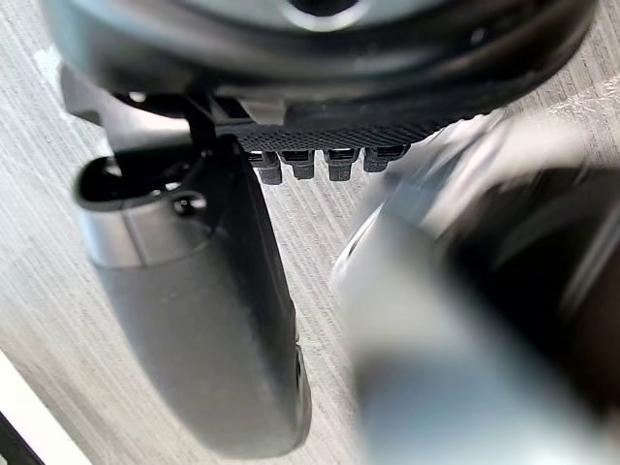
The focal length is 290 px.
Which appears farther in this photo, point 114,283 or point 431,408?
point 431,408

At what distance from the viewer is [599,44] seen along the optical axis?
0.487 m

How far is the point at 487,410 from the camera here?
121 millimetres

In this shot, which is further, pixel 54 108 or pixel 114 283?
pixel 54 108

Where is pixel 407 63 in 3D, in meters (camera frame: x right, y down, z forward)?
(0.013, -0.025, 0.041)

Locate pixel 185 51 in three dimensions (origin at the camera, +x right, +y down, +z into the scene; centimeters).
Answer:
(-1.7, -2.5, 4.0)

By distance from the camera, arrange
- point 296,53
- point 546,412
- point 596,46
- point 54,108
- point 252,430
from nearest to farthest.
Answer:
point 296,53 < point 252,430 < point 546,412 < point 596,46 < point 54,108

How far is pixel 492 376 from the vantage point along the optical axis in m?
0.133

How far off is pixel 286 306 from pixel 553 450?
4.21 inches

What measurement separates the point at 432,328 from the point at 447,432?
0.201ft

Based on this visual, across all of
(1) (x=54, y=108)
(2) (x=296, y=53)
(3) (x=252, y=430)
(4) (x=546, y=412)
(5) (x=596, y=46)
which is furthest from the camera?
(1) (x=54, y=108)

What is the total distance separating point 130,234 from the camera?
42mm

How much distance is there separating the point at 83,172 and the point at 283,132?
1.58 inches

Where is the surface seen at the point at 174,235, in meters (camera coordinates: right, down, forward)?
(-0.020, 0.000, 0.043)

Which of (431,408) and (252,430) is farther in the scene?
(431,408)

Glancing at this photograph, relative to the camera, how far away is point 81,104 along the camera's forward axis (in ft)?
0.153

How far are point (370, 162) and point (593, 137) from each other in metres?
0.651

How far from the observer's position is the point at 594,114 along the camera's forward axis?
52.0 cm

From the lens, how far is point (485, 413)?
12.1cm

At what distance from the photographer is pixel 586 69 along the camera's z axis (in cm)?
50.3

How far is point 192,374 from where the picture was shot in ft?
0.177

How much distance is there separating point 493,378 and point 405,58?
0.143m

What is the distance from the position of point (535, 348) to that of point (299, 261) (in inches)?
22.91
